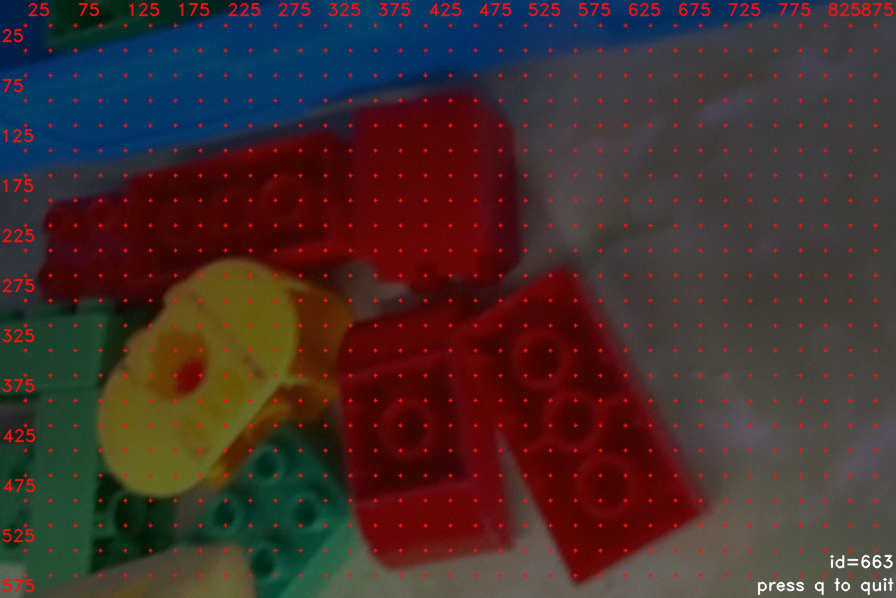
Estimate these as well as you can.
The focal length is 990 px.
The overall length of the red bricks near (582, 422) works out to 6.3cm.
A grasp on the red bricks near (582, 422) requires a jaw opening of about 3.4cm.
